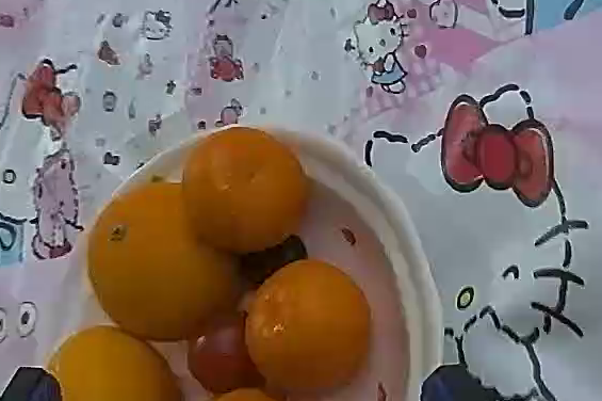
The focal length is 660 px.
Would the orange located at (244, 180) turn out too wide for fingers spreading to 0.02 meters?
Yes.

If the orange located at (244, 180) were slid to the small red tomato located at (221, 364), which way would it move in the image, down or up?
Down.

